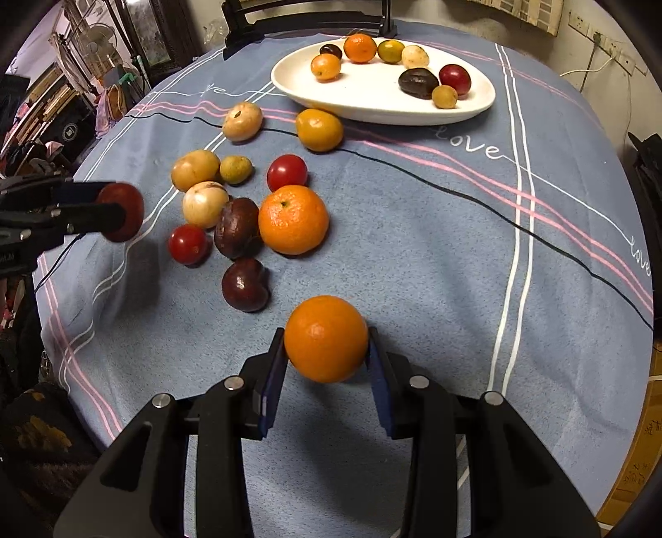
Is it the case that the surface at <323, 486> lies farther from the camera than the surface at <440, 171>?
Answer:
no
Tell me the distance between the surface at <147, 262> and the surface at <278, 207>. Tell me briefly.
Answer:
Just about 13.6 centimeters.
Looking at this photo, is the surface at <278, 207> or the surface at <147, 262> farther from where the picture was taken? Answer in a sentence.
Answer:
That would be the surface at <147, 262>.
